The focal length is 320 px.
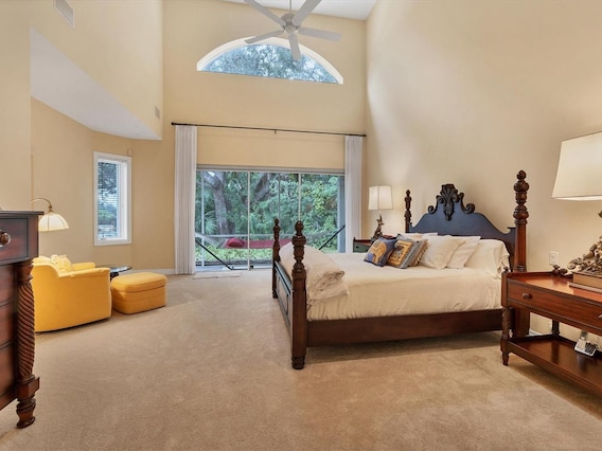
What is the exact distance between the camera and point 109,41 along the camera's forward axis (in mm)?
3852

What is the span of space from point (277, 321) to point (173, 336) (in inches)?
40.3

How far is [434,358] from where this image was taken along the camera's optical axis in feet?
8.17

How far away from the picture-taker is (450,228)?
3785 millimetres

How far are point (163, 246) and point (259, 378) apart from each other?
4.73 m

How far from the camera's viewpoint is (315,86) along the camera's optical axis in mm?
6594

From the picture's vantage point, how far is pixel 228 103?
6.32 m

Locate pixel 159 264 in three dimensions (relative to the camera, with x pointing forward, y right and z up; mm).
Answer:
(6265, -2718, -748)

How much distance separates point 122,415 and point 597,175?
3.04 m

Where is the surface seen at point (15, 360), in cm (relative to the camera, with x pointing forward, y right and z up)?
(169, -146, -69)

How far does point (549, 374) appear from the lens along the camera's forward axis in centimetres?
222

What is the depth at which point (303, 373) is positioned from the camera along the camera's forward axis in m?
2.30

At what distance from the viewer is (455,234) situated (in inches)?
146

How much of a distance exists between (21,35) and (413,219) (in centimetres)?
465

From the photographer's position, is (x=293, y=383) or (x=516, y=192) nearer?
(x=293, y=383)

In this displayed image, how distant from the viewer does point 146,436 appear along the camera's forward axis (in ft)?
5.47

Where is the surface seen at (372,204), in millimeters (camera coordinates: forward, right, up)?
(5320, 1219, 349)

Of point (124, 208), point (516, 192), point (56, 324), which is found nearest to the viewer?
point (516, 192)

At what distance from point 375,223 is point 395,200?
1057 mm

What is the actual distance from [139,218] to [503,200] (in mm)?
5967

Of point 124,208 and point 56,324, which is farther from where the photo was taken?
point 124,208

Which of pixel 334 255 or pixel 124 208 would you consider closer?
pixel 334 255

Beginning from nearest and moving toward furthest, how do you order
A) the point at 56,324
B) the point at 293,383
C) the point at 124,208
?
the point at 293,383 → the point at 56,324 → the point at 124,208
